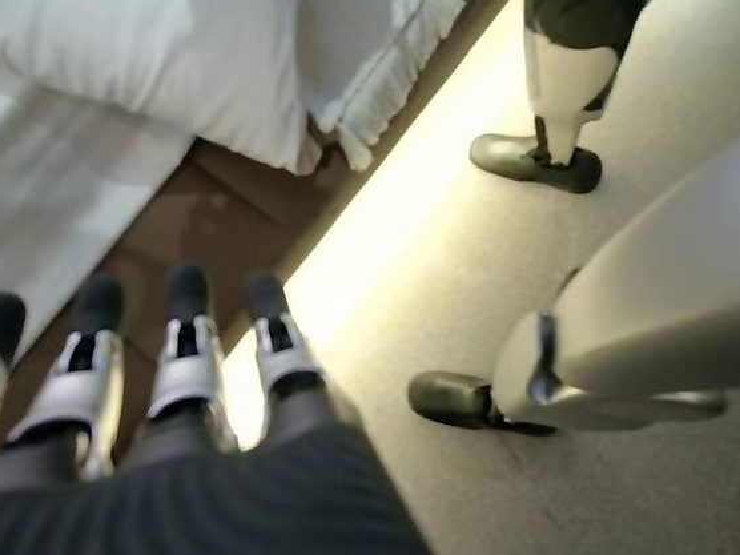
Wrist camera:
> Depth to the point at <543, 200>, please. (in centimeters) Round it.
62
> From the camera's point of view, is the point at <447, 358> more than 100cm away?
no
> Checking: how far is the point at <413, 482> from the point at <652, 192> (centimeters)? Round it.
53
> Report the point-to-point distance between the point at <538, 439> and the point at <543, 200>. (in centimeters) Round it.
34
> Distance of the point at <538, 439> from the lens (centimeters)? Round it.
54
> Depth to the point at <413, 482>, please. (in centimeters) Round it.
56
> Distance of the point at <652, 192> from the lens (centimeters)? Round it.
62
